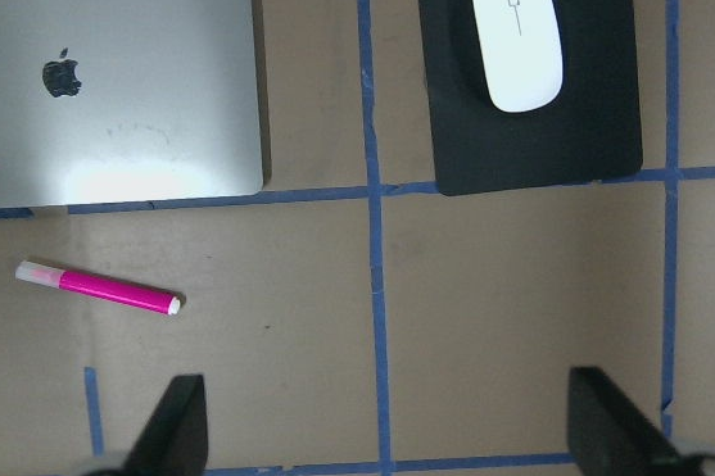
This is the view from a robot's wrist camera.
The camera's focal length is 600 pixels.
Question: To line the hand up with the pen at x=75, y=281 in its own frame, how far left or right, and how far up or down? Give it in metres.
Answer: Left: 0.228 metres and down: 0.070 metres

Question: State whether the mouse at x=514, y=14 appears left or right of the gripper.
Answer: Right

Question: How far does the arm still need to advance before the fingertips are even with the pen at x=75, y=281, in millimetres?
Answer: 321 millimetres

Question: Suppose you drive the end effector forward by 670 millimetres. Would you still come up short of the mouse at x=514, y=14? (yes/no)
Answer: No

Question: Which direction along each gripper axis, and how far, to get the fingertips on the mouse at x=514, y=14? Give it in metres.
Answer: Right: 0.116 metres, up: 0.140 metres and forward: 0.298 metres

